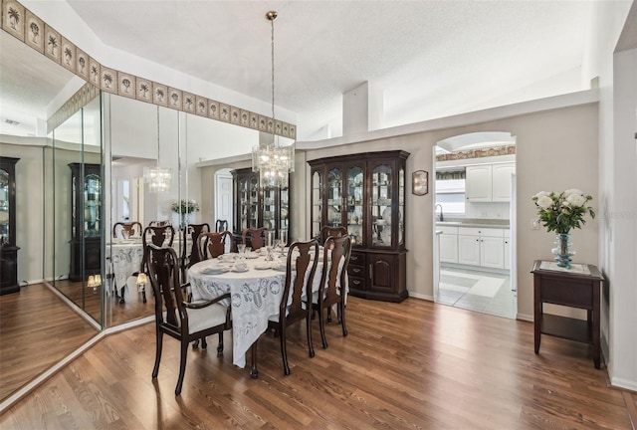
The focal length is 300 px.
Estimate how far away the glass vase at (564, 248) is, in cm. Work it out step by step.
Edge pixels: (567, 233), (559, 267)
True span ≈ 31.3 cm
Span in the image = √((567 − 559)² + (267 − 233)²) = 35 px
Distance from the camera = focal length × true span ÷ span in the image = 300 × 31.3 ÷ 35 = 268.3 cm
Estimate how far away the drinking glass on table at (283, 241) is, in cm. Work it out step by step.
Edge pixels: (282, 229), (282, 256)
True span ≈ 29.0 cm
Span in the image = 256 − 229 = 27 px
Distance from the camera = focal length × true span ÷ span in the image = 300 × 29.0 ÷ 27 = 322.2 cm
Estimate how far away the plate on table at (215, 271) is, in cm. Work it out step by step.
Edge pixels: (201, 271), (229, 271)
True span ≈ 22.9 cm
Span in the image = 229 − 201 = 28 px
Distance from the camera = focal length × true span ÷ span in the image = 300 × 22.9 ÷ 28 = 245.4 cm
